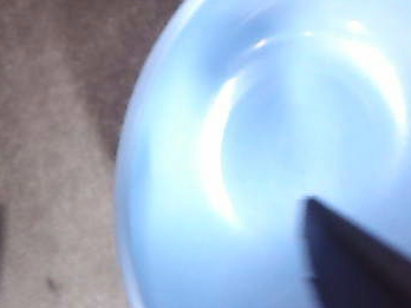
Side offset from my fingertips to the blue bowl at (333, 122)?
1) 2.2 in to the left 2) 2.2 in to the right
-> 2
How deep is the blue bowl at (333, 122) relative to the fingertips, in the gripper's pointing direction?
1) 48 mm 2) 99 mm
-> 1
